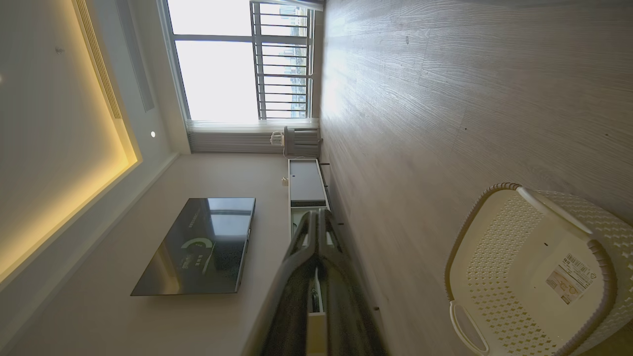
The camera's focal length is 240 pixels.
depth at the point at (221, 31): 3.64 m
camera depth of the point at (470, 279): 0.49 m
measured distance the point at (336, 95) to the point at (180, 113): 2.64 m
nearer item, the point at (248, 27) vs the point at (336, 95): The point at (336, 95)
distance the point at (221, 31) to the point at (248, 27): 0.41 m
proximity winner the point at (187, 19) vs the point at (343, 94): The point at (343, 94)
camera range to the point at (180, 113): 3.76 m
